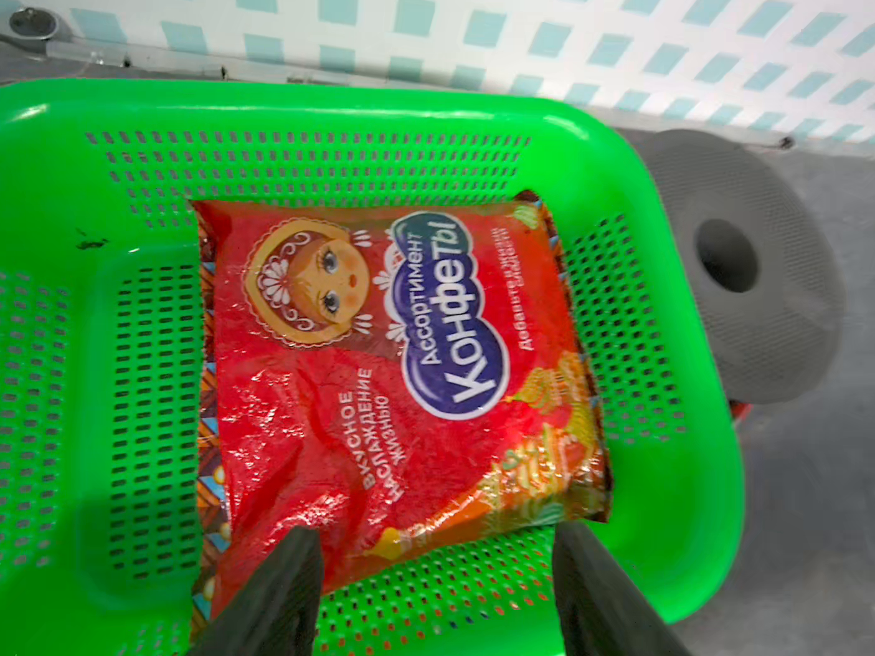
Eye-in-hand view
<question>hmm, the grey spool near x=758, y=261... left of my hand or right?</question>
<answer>Measured against the claw, the grey spool near x=758, y=261 lies right.</answer>
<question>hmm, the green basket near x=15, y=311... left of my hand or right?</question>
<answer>Measured against the claw, the green basket near x=15, y=311 lies left.</answer>
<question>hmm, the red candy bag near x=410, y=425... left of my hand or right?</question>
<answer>Measured against the claw, the red candy bag near x=410, y=425 lies left.</answer>
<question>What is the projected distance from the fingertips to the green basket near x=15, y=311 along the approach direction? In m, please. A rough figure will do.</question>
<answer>The green basket near x=15, y=311 lies ahead of the gripper tips, along the gripper axis, by 0.12 metres.</answer>
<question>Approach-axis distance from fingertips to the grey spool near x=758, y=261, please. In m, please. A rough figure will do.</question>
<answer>Projected onto the approach axis, the distance from the fingertips to the grey spool near x=758, y=261 comes to 0.23 metres.</answer>
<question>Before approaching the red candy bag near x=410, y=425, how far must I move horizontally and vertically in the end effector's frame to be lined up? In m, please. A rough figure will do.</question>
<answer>The sideways and vertical offset from the gripper's axis to the red candy bag near x=410, y=425 is 0.01 metres to the left and 0.07 metres down.</answer>
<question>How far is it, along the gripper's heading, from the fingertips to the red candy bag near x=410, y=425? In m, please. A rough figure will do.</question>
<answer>Along where the gripper points, the separation between its tips and the red candy bag near x=410, y=425 is 0.12 metres.</answer>
